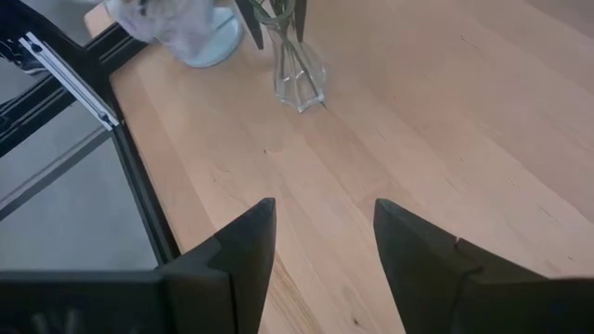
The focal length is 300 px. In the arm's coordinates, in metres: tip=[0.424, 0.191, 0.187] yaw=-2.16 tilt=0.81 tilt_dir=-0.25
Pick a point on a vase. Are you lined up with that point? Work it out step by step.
Vase: at (299, 69)
Going straight down, the gripper lands at: (373, 259)
Error right in the image ≈ -0.069 m
Error up in the image ≈ 0.228 m
Image right, in the arm's axes = (cos(yaw), sin(yaw)) = (cos(-2.16), sin(-2.16)) = (-0.556, -0.831)
Image up, in the arm's axes = (-sin(yaw), cos(yaw)) = (0.831, -0.556)
Move = error right · image right + error up · image up = -0.069 · (-0.556, -0.831) + 0.228 · (0.831, -0.556) = (0.228, -0.069) m
New position = tip + move = (0.424, 0.191) + (0.228, -0.069) = (0.652, 0.122) m
Length of the move = √(0.228² + (-0.069)²) = 0.238 m
Lined up (within 0.02 m)? 0.238 ≥ 0.02, so no
